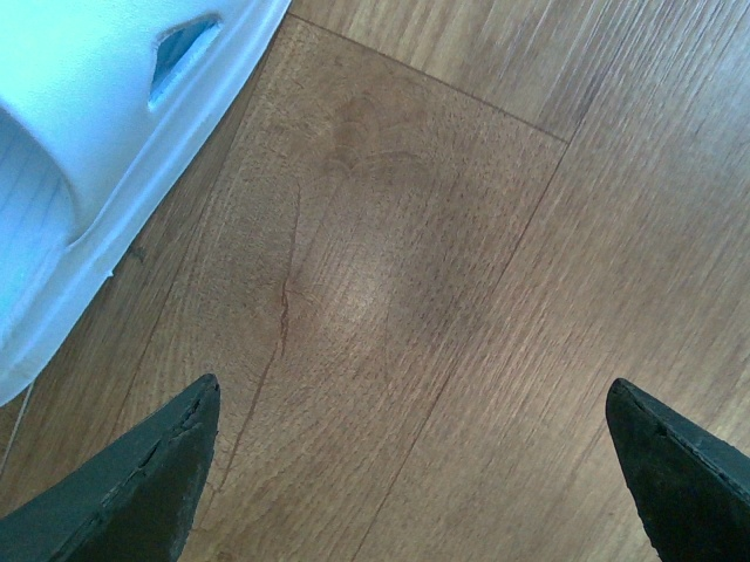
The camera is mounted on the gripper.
Input: How much space is there between your fingertips and the slipper?
[A] 2.3 inches [B] 0.7 inches [C] 1.3 inches [D] 4.1 inches
Output: D
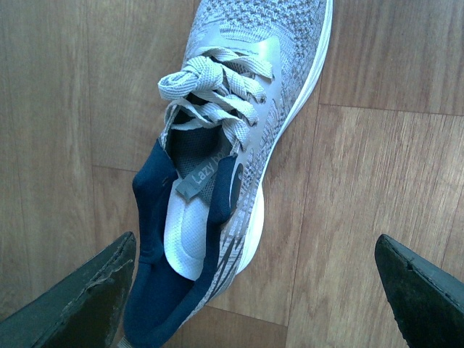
Input: How much space is there between your fingertips and the shoe?
[A] 2.6 inches [B] 3.6 inches [C] 7.3 inches [D] 5.2 inches
Output: B
